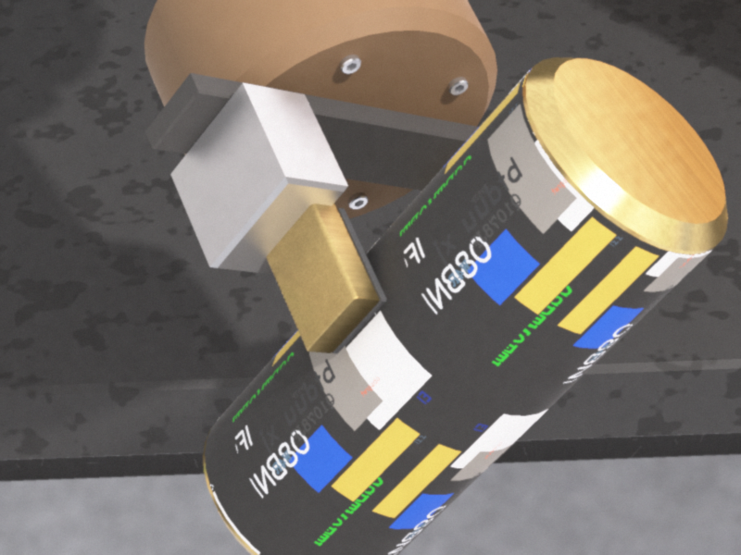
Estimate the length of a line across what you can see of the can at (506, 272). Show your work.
Physical size ≈ 13.9 cm
Edges: (238, 541), (672, 108)
Apparent size = sqrt((672 - 238)^2 + (541 - 108)^2) = 613 px
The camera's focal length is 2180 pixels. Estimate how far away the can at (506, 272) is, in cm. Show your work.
Depth = focal length * physical size / apparent size = 2180 * 13.9 / 613 = 49.4 cm
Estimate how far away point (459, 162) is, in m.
0.46
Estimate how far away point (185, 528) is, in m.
1.76
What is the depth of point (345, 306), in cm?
45.8
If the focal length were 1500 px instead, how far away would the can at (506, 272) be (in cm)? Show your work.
Depth = focal length * physical size / apparent size = 1500 * 13.9 / 613 = 34.0 cm
